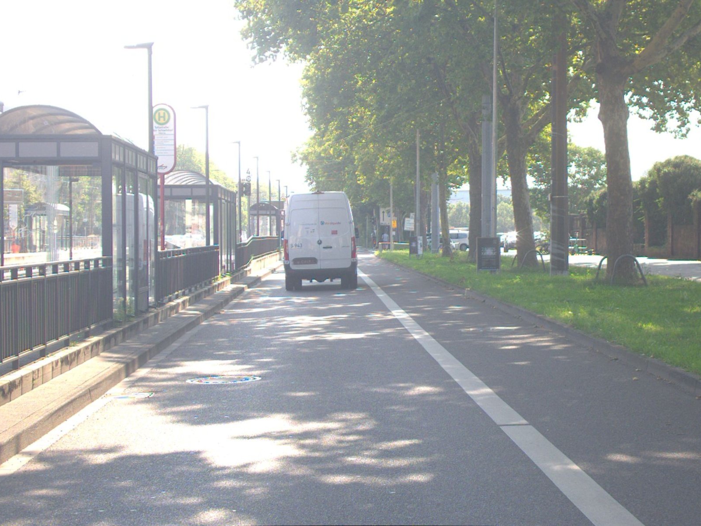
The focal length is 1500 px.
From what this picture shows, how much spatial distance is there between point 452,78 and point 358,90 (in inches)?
555

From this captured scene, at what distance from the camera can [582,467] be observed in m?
9.70

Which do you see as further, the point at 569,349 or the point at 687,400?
the point at 569,349

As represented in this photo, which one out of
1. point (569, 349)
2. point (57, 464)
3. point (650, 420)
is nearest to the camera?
point (57, 464)

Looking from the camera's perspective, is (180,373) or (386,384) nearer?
(386,384)

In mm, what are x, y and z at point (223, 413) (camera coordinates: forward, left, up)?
(13052, 1100, -1293)

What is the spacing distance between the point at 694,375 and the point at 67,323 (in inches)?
256

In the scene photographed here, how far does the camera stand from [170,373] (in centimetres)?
1704

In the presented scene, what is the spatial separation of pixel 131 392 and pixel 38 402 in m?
2.22

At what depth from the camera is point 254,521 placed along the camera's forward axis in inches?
316

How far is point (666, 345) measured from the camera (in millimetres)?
17149

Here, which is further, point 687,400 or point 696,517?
point 687,400

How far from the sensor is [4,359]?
12.8m

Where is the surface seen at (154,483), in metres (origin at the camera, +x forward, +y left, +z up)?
(9.44, 1.23, -1.37)

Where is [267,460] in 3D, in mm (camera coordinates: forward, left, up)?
(10227, 563, -1331)

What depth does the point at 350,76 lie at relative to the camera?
1889 inches

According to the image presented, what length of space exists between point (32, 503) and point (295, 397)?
5.60 m

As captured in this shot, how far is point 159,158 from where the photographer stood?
24.1 metres

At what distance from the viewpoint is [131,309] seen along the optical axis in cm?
2069

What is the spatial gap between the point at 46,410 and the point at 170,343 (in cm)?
754

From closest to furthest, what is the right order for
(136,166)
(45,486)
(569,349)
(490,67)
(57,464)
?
1. (45,486)
2. (57,464)
3. (569,349)
4. (136,166)
5. (490,67)

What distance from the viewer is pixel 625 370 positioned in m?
15.9

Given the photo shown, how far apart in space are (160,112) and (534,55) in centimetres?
1774
